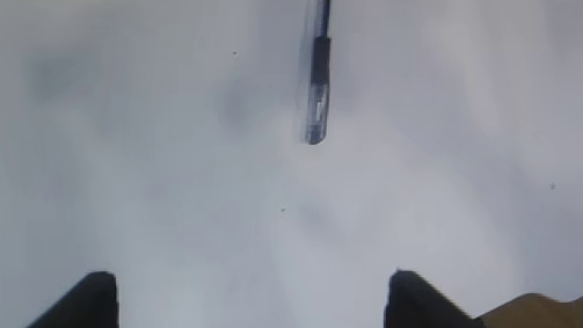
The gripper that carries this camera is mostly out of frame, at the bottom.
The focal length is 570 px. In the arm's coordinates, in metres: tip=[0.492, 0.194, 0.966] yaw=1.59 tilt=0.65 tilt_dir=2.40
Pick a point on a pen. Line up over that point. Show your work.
Pen: at (318, 109)
Spot straight below the gripper: (75, 252)
Error right in the picture: about 0.148 m
Error up in the picture: about 0.086 m
Picture right, in the arm's axes = (cos(yaw), sin(yaw)) = (cos(1.59), sin(1.59)) = (-0.019, 1.000)
Picture up, in the arm's axes = (-sin(yaw), cos(yaw)) = (-1.000, -0.019)
Move = error right * picture right + error up * picture up = 0.148 * (-0.019, 1.000) + 0.086 * (-1.000, -0.019) = (-0.089, 0.146) m
Goal = tip + move = (0.492, 0.194) + (-0.089, 0.146) = (0.403, 0.340) m
Length of the move = sqrt((-0.089)^2 + 0.146^2) = 0.171 m
Lined up to begin with (within 0.02 m)? 0.171 >= 0.02, so no
